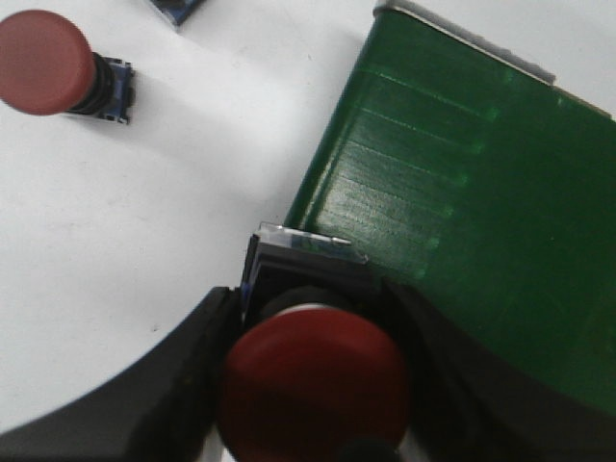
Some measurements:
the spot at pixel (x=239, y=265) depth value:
10.4 inches
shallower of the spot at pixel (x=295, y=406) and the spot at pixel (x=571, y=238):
the spot at pixel (x=295, y=406)
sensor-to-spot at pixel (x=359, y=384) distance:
3.6 inches
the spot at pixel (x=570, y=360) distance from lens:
8.6 inches
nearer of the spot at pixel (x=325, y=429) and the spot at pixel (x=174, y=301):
the spot at pixel (x=325, y=429)
